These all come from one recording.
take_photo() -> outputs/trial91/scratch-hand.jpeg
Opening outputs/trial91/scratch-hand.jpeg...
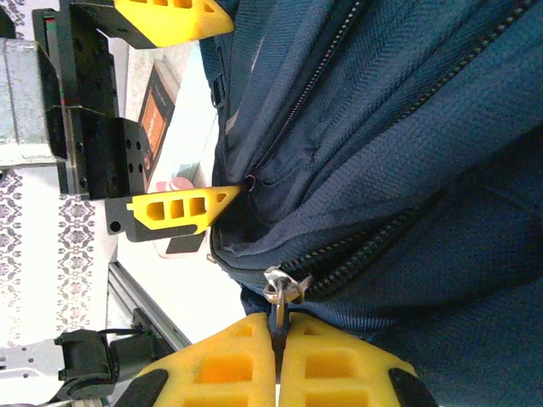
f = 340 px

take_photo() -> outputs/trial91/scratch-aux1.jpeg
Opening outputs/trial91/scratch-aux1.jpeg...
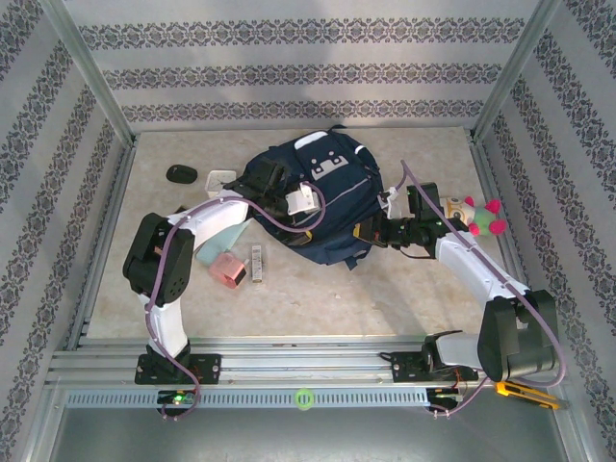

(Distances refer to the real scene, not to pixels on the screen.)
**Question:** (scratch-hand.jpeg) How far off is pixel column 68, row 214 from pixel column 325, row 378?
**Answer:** 789 millimetres

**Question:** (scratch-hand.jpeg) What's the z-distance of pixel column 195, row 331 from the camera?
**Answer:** 441 millimetres

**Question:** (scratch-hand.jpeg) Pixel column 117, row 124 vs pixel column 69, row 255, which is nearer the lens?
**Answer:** Pixel column 117, row 124

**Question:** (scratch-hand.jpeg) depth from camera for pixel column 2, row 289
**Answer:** 663 millimetres

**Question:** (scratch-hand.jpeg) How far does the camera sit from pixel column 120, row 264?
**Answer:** 768 millimetres

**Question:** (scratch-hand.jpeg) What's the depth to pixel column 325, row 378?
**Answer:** 62 millimetres

